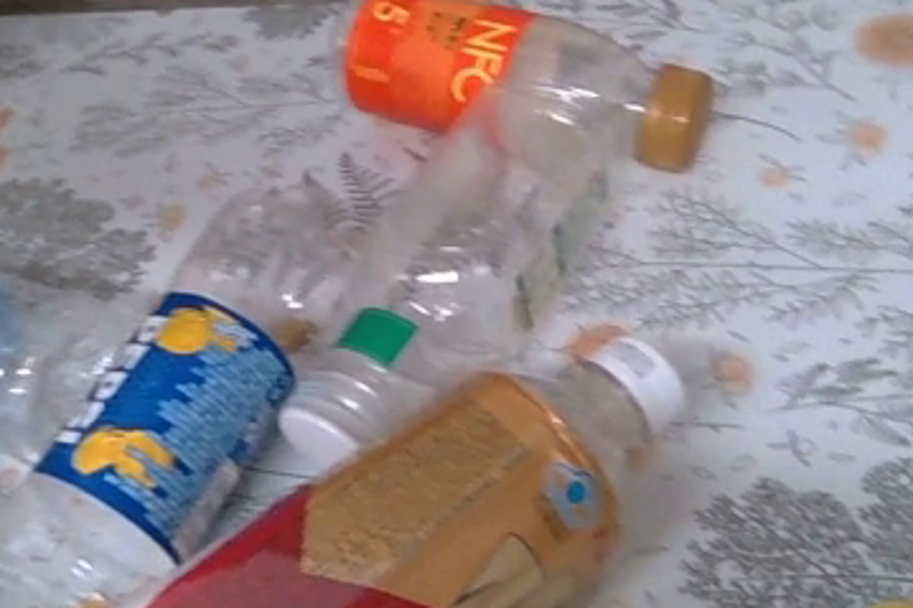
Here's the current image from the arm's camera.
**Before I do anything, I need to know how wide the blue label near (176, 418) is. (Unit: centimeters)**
5.3 centimeters

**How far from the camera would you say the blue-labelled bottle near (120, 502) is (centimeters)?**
29.4 centimeters

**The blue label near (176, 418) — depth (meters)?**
0.310 meters

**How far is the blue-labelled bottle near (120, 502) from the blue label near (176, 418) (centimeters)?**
3.1 centimeters

